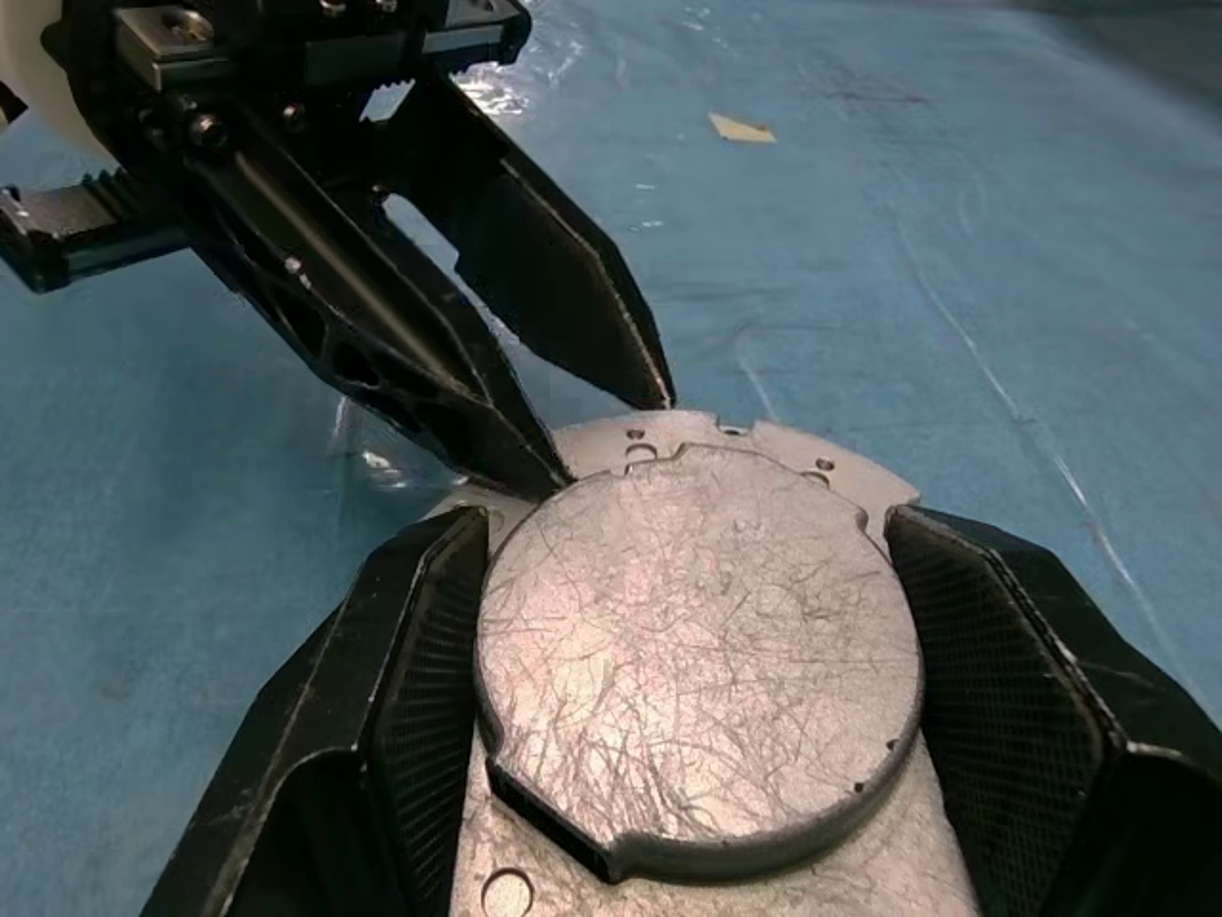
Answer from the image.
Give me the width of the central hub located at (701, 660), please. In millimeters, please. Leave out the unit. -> 47
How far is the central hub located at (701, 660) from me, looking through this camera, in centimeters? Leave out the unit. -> 8
